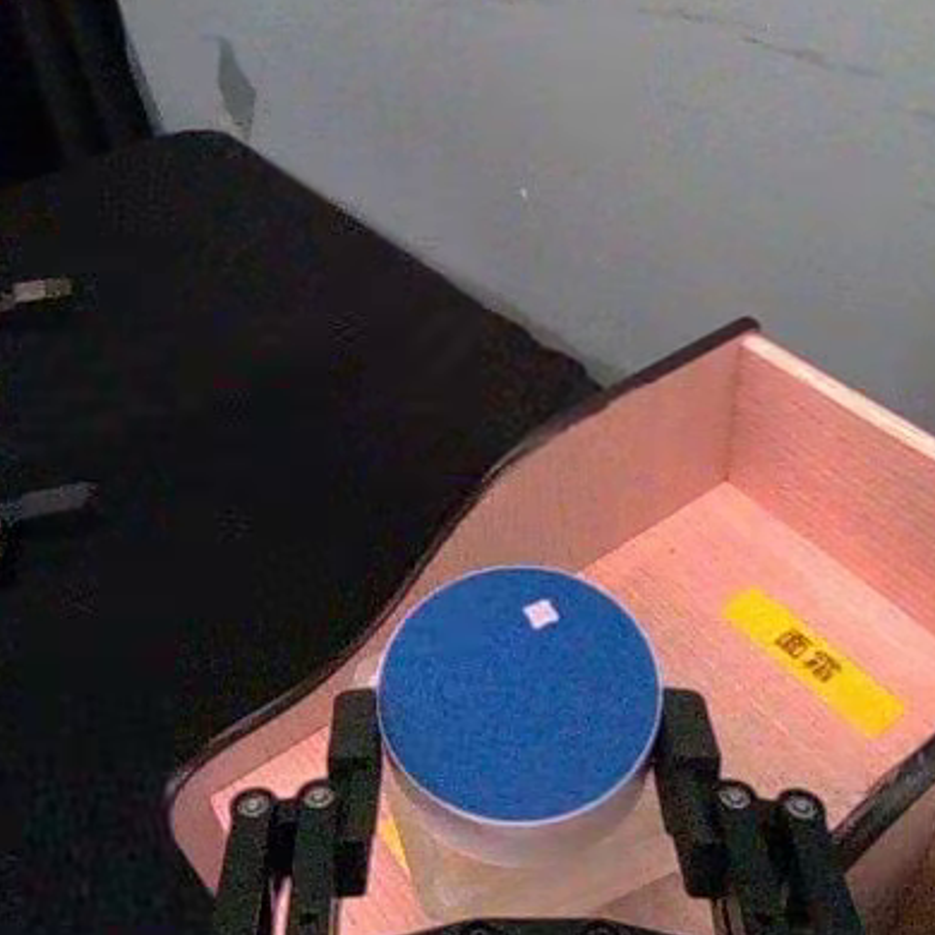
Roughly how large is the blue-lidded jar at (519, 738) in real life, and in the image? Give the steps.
Physical size ≈ 4.7 cm
Endpoints: (519, 566), (519, 864)
Size in the image = 864 - 566 = 298 px
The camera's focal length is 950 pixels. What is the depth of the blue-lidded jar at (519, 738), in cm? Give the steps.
Depth = focal length * physical size / size in the image = 950 * 4.7 / 298 = 15.0 cm
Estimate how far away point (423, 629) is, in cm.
15.8
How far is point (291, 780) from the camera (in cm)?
22.7
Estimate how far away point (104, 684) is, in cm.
35.5
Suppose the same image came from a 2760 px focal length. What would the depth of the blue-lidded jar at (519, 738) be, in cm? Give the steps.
Depth = focal length * physical size / size in the image = 2760 * 4.7 / 298 = 43.5 cm
